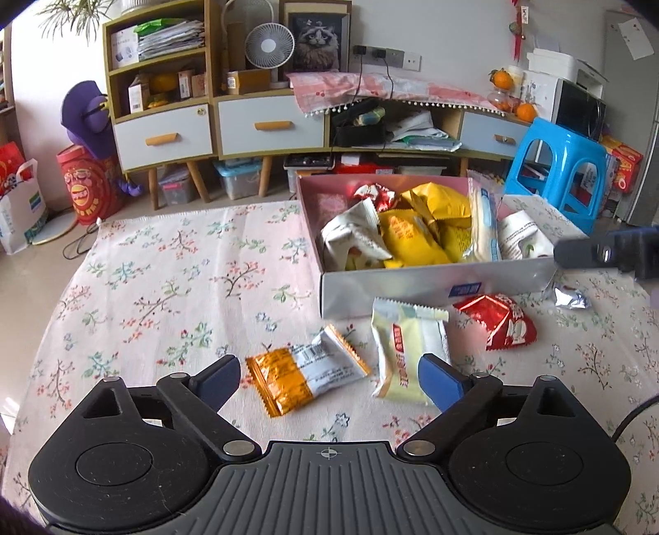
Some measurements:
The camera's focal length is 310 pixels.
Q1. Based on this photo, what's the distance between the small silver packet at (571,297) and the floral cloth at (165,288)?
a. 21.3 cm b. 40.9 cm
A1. b

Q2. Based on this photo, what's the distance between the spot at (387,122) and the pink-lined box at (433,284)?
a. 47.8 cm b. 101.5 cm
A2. b

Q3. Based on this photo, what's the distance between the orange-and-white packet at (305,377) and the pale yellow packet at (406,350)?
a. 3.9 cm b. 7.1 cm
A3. b

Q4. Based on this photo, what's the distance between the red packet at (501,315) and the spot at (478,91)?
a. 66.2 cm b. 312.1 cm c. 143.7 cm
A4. c

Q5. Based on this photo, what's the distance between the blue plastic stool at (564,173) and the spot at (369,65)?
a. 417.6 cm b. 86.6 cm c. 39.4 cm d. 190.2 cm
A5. b

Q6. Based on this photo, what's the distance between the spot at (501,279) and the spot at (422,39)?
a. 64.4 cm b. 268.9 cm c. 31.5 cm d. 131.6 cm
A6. d

